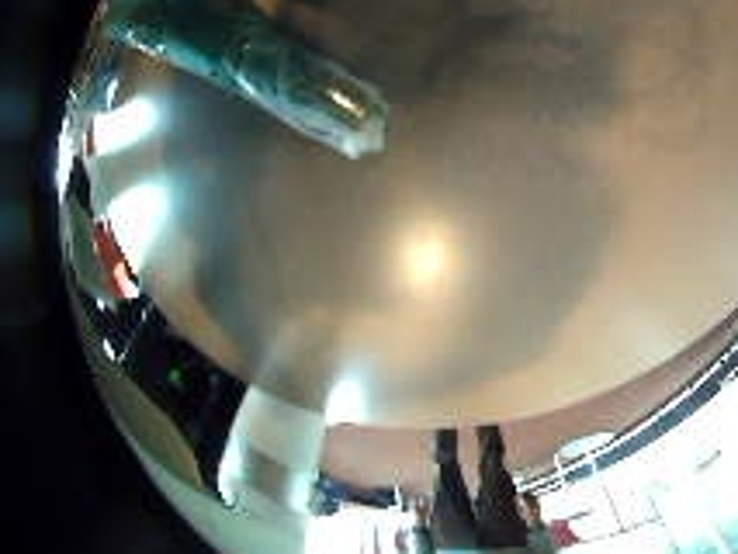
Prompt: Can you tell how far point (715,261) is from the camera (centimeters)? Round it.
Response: 5 cm

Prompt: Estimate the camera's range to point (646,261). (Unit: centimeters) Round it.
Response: 7 cm

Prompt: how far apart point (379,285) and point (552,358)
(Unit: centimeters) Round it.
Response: 9 cm

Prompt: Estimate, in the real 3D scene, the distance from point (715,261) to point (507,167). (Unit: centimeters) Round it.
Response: 13 cm

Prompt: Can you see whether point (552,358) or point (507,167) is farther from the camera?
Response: Point (552,358)

